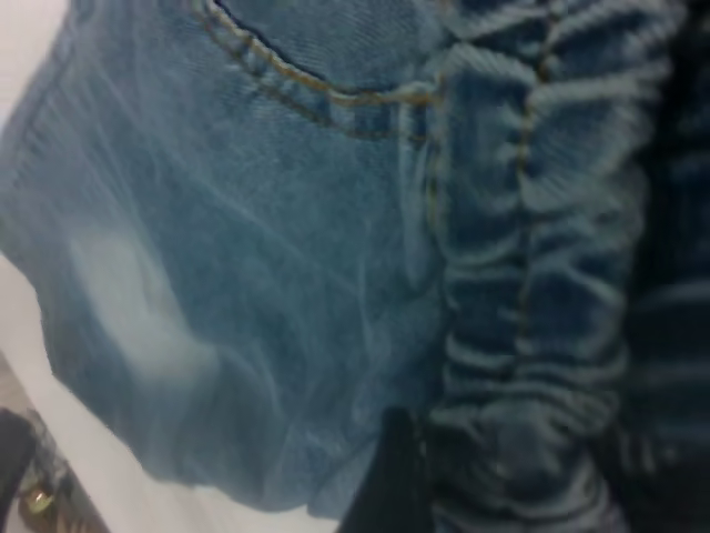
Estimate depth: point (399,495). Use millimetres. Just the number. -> 93
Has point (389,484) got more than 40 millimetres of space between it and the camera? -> yes
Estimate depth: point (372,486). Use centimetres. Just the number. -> 9.7
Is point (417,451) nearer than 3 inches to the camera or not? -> no
